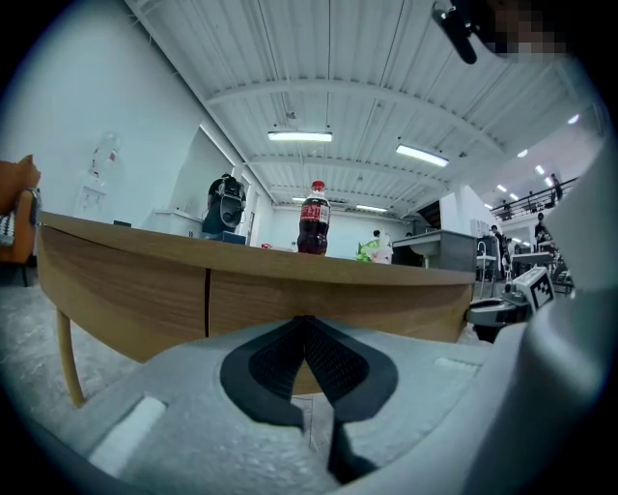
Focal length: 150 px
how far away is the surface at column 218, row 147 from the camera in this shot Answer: 2567 millimeters
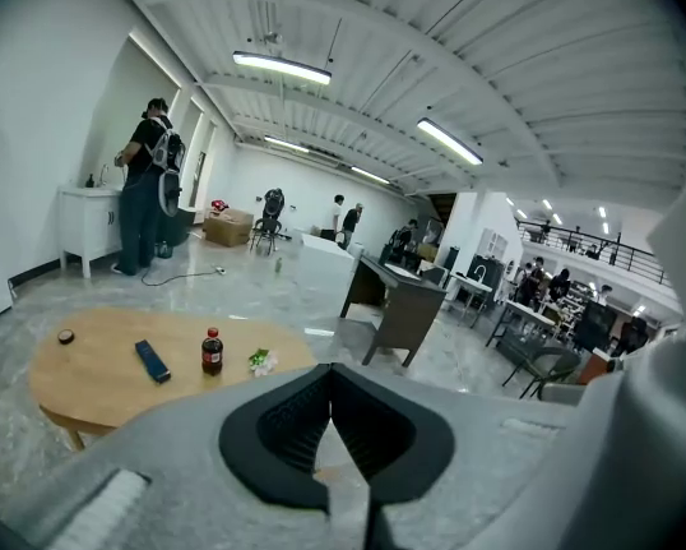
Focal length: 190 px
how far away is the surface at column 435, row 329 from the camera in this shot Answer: 2616 millimeters
